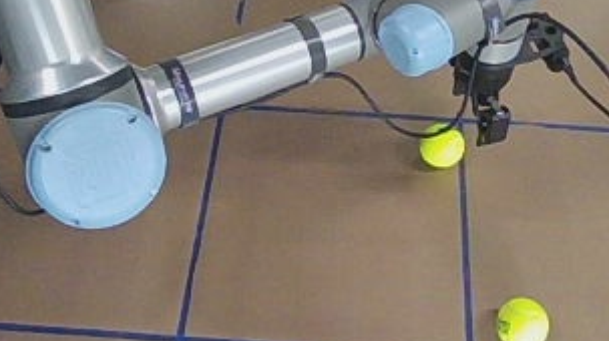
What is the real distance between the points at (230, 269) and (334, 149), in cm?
26.2
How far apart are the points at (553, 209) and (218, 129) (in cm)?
54.7
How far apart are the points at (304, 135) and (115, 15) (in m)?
0.441
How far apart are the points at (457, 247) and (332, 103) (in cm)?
32.6
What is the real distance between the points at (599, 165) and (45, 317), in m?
0.871
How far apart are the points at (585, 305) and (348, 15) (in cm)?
54.4
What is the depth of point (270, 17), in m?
1.372
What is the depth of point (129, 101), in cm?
65.1
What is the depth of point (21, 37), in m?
0.612
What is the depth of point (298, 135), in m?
1.218
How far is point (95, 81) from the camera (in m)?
0.624
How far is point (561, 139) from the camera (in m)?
1.218
